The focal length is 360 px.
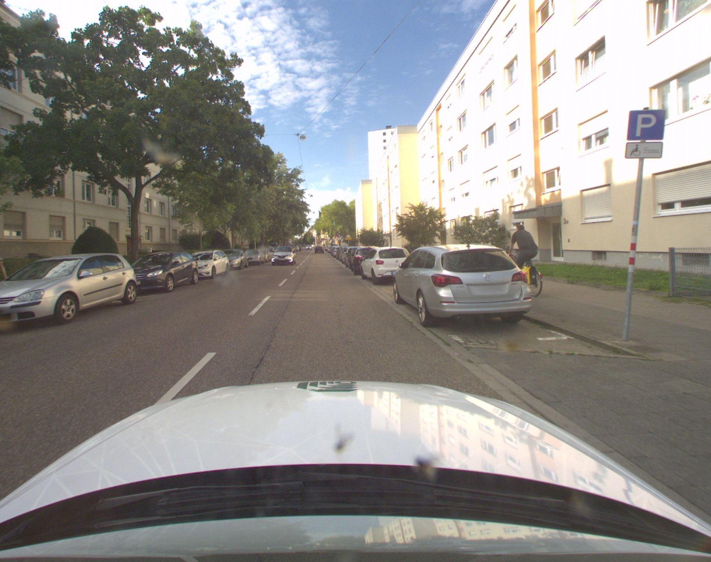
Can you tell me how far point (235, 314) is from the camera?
806cm

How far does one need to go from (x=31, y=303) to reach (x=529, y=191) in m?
21.1

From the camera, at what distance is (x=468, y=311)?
243 inches

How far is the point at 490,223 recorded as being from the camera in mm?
22706

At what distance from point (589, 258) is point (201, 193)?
89.6ft

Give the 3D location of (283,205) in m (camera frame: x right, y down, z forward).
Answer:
(-14.19, -14.27, 67.43)

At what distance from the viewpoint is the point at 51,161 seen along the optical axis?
14867 mm

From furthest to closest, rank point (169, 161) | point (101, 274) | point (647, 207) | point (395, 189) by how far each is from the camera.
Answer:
point (395, 189)
point (169, 161)
point (647, 207)
point (101, 274)

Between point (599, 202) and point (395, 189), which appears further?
point (395, 189)

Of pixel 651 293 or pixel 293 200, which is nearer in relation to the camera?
pixel 651 293

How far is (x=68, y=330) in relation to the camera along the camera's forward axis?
628 cm

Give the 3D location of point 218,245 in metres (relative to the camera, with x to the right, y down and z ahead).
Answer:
(-18.23, -4.63, 46.05)

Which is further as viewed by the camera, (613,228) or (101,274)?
(613,228)

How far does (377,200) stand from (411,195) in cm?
2914

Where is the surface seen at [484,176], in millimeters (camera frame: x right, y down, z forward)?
(8883, -7298, 25860)

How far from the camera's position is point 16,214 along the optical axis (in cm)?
2008

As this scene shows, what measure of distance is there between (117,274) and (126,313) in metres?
1.86

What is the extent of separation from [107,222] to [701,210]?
36608 mm

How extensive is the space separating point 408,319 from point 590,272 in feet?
28.1

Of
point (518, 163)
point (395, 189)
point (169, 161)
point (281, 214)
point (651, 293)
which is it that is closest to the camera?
point (651, 293)

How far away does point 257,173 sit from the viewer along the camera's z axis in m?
18.5

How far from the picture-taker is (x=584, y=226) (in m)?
16.0

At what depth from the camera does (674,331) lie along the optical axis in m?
5.99
